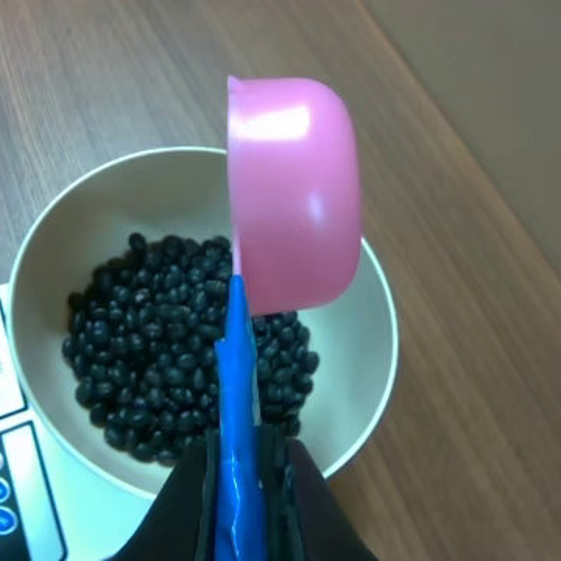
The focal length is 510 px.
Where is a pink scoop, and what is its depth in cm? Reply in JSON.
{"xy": [292, 142], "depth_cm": 12.4}
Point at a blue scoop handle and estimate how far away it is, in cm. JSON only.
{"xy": [240, 535], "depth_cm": 7.3}
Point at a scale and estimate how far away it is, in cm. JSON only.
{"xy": [8, 501], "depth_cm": 23.4}
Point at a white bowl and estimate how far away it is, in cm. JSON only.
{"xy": [153, 194], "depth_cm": 26.3}
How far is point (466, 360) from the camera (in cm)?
35.8
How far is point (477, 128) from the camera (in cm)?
46.3
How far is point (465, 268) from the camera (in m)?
0.40
